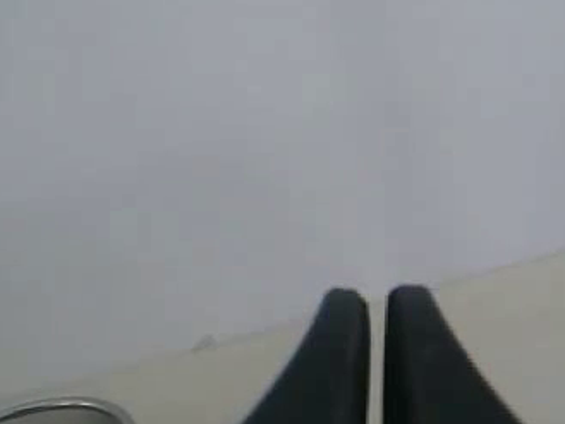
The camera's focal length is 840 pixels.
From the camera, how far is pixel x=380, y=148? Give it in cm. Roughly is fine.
67 centimetres, roughly.
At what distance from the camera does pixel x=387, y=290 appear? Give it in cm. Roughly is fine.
72 centimetres, roughly.
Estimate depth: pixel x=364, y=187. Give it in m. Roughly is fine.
Approximately 0.68 metres.
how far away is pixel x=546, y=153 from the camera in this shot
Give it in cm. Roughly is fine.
Maybe 66 centimetres.
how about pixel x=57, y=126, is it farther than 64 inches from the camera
No.
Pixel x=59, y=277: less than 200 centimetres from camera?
Yes.
